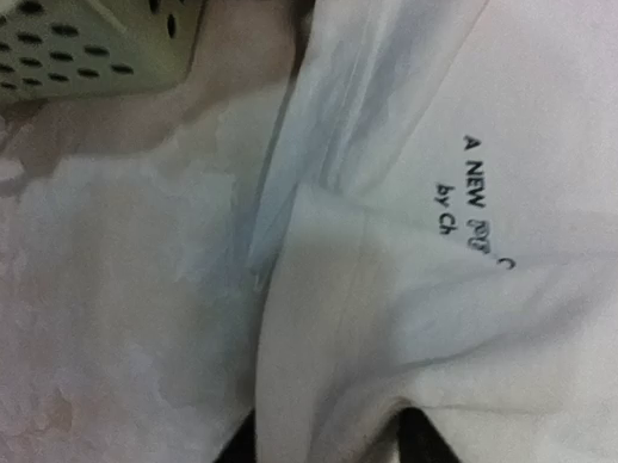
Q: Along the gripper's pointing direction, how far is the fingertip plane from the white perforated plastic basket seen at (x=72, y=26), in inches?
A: 1.3
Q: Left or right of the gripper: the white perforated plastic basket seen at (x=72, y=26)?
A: left
